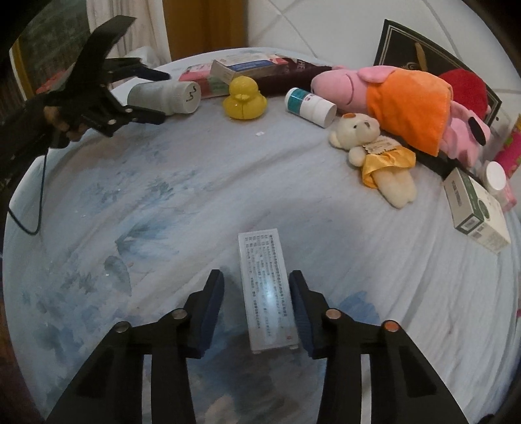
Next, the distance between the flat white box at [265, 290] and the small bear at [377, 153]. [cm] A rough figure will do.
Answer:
Around 16 cm.
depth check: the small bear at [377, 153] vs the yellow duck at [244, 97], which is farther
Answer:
The yellow duck, it's more distant.
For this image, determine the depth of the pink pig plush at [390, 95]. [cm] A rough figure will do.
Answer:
Looks like 14 cm.
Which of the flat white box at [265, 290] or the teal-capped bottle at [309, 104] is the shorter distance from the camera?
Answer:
Pretty sure it's the flat white box.
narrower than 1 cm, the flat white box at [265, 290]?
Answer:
No.
